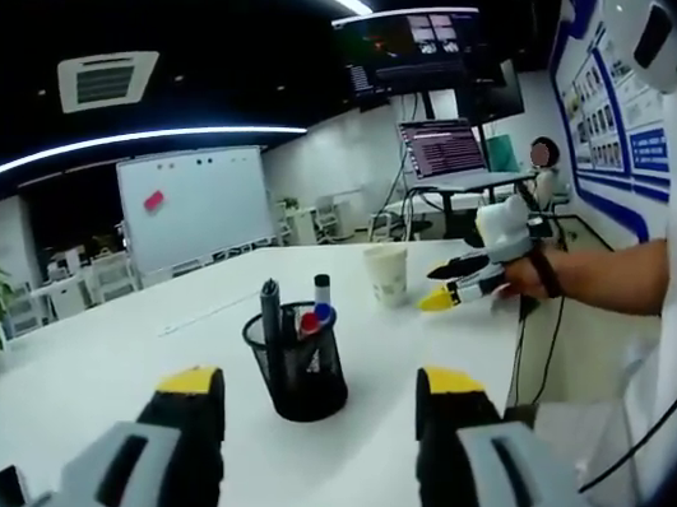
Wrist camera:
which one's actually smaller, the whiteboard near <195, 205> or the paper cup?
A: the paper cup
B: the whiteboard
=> A
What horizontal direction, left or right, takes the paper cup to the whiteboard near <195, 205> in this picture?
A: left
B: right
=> A
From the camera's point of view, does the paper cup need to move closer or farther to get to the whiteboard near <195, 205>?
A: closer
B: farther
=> B
